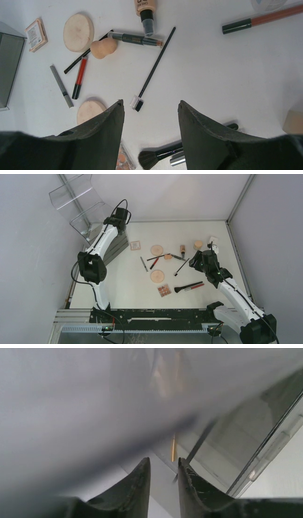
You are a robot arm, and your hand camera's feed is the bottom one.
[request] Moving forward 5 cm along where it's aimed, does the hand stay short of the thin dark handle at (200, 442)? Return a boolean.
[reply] True
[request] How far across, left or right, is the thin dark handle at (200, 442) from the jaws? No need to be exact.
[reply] Right 6 cm.
